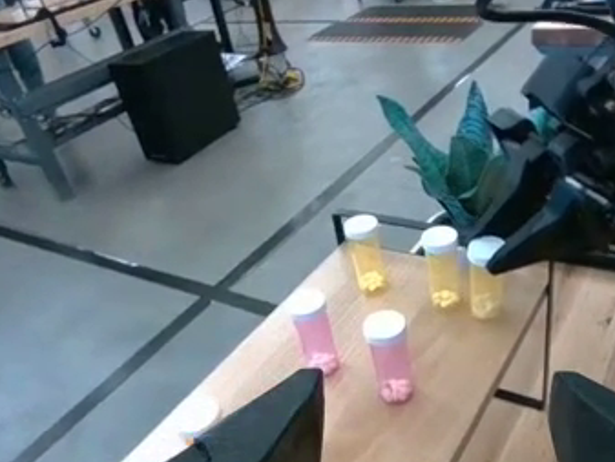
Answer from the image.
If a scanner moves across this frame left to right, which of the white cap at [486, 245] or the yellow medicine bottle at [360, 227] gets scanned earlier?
the yellow medicine bottle
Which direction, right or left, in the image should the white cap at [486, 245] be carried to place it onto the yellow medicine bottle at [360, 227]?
left
